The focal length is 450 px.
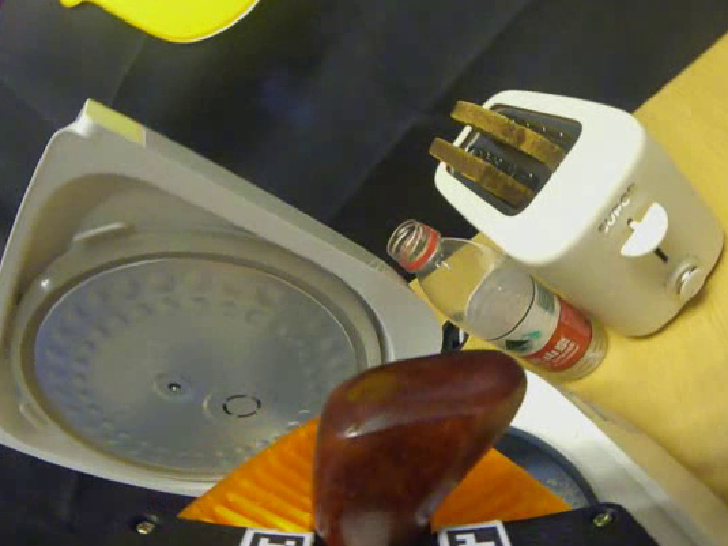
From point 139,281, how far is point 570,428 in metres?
0.20

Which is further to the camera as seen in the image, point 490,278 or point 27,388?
point 490,278

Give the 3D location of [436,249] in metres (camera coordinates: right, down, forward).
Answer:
(0.041, -0.015, 0.247)

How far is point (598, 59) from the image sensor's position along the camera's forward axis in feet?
1.38

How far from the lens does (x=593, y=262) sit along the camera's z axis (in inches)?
8.85

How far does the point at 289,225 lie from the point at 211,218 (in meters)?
0.03

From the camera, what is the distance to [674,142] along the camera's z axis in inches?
14.03

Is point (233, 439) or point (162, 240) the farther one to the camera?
point (233, 439)

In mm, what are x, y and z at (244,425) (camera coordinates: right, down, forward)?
(-65, 96, 222)

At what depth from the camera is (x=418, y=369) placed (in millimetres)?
67

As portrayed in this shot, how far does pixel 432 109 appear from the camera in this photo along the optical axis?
19.26 inches

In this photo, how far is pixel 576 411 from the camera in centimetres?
17.3

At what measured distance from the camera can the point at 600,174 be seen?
0.688 ft

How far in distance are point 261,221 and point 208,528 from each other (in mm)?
119

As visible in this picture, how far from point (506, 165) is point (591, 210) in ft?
0.31

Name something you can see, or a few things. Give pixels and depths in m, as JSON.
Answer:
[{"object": "white toaster", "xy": [596, 211], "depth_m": 0.209}, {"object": "spoon", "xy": [406, 450], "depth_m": 0.062}, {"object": "raised lid", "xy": [174, 354], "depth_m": 0.184}, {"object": "plastic bottle", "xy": [508, 307], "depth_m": 0.265}]

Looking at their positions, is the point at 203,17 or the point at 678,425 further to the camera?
the point at 203,17

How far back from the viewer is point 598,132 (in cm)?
22.4
